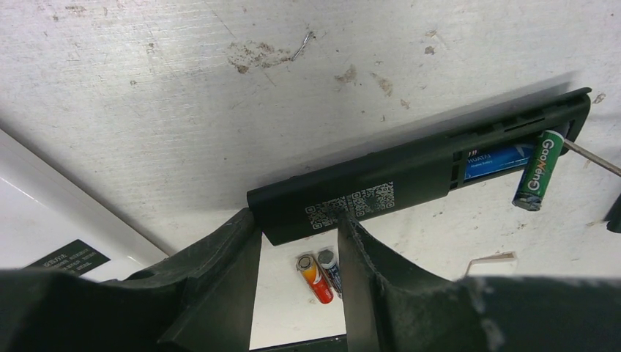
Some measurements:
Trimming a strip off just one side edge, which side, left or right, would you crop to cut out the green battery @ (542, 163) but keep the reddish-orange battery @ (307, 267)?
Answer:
right
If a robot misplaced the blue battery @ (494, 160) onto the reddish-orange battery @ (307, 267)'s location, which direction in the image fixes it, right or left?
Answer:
right
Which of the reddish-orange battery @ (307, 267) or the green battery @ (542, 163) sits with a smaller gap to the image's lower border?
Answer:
the reddish-orange battery
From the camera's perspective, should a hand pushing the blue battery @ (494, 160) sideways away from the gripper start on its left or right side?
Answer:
left
